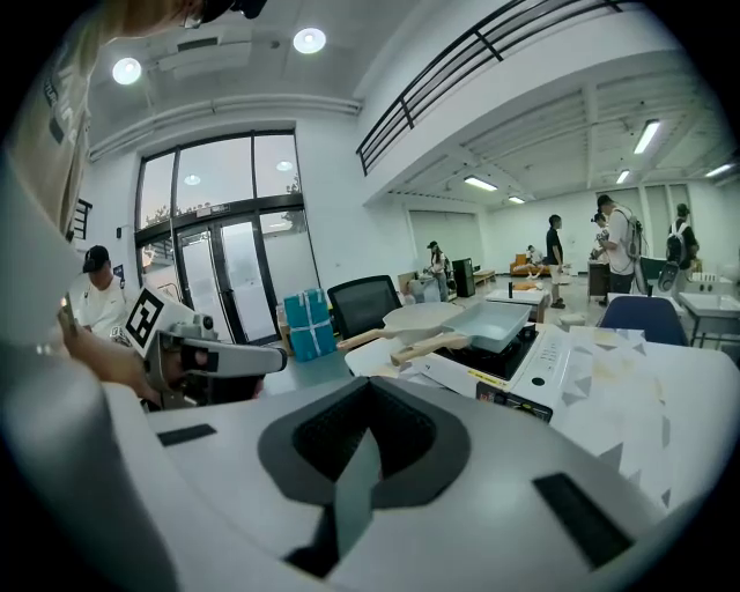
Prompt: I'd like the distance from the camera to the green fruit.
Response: not in this picture

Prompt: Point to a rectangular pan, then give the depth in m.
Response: (503, 325), 0.37 meters

